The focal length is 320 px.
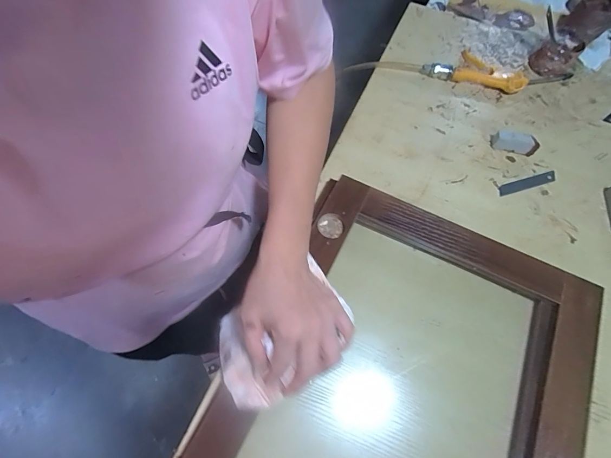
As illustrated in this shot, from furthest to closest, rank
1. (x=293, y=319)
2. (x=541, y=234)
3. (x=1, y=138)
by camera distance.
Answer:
(x=541, y=234), (x=293, y=319), (x=1, y=138)

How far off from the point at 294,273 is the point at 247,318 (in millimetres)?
62

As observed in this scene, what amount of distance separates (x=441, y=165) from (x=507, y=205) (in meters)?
0.11

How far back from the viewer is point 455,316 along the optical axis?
0.40m

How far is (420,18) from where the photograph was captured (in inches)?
25.49

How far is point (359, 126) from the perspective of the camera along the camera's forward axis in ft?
1.73

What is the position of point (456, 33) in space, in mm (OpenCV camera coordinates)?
(302, -392, 642)

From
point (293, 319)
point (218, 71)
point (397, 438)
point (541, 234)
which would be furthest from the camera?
point (541, 234)

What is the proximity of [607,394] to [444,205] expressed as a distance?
0.929 ft

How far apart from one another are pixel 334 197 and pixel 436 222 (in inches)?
5.43

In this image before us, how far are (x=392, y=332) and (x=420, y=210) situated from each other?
16.2 centimetres

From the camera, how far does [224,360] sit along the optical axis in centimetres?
35.1

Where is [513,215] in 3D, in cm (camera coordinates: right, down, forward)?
(30.1, -2.0, 46.6)

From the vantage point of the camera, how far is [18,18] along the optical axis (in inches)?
5.63

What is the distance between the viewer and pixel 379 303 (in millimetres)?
411

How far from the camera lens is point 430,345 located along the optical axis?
38.6 centimetres

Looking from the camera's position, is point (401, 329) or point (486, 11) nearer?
point (401, 329)

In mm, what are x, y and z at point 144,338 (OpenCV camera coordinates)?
(-234, 159, 467)

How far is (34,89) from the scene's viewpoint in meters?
0.16

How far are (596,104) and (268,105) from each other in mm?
587

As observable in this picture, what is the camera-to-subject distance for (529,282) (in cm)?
39.2

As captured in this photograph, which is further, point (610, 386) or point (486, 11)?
point (486, 11)

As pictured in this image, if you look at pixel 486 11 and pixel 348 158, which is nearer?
pixel 348 158
